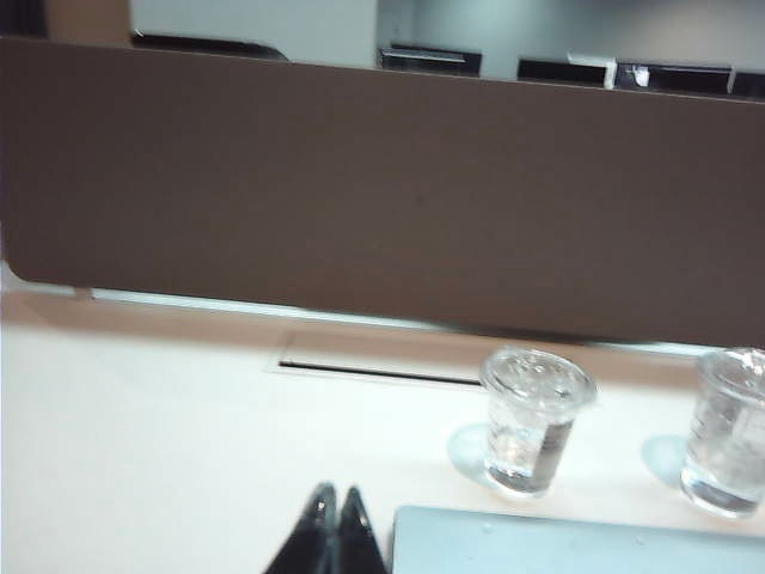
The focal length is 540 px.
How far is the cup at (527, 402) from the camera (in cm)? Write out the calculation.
Real span ≈ 12.5 cm
Opposite edges: (489, 477), (553, 354)
Span in the image = √((553 - 489)² + (477 - 354)²) = 139 px
Distance from the camera = focal length · real span / span in the image = 540 · 12.5 / 139 = 48.6 cm
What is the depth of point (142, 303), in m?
0.786
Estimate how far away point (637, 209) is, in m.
0.680
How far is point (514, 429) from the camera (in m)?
0.449
